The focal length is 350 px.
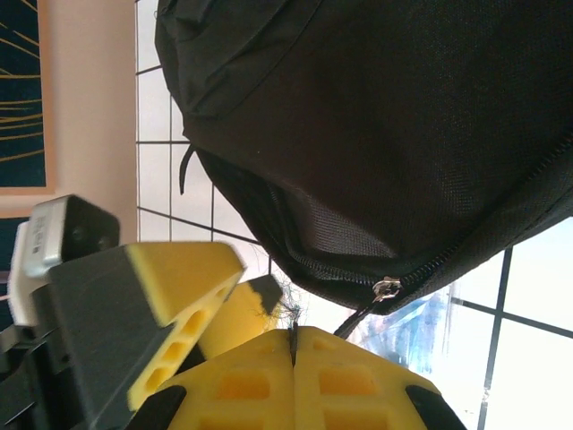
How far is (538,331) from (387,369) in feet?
0.600

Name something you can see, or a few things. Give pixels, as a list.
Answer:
- slider (387, 288)

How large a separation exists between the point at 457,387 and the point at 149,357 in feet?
0.687

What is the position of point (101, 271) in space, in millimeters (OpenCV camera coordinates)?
(-64, 19, 123)

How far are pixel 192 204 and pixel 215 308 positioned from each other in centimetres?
32.4

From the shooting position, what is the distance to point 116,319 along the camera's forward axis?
0.115 m

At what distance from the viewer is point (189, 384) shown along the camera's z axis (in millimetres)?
64

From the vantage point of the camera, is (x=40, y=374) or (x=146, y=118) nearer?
(x=40, y=374)

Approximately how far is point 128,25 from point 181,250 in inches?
21.35

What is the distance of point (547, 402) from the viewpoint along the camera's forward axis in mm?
198

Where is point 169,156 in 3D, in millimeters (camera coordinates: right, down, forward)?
(-156, -84, 473)

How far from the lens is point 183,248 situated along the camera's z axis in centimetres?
13.2

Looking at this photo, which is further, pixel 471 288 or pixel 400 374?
pixel 471 288

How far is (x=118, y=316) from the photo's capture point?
11.5cm

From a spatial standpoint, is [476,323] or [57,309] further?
[476,323]

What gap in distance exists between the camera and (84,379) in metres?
0.109

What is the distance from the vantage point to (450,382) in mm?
234

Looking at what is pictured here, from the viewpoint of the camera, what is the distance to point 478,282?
218 millimetres
